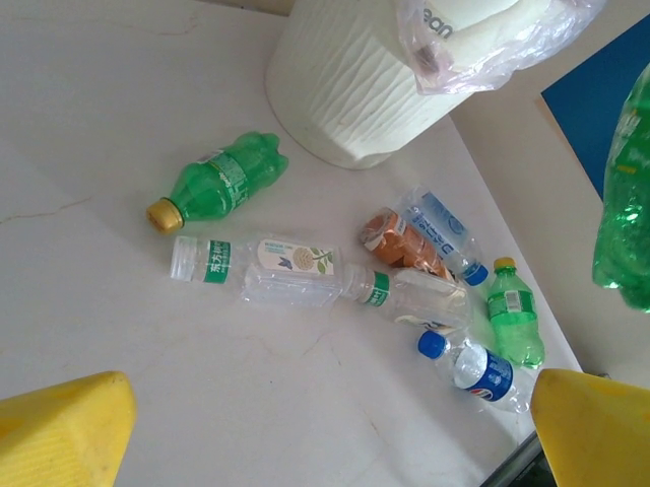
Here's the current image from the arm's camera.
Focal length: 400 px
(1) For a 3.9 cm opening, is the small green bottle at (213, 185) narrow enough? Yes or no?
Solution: no
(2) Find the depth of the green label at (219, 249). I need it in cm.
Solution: 36.4
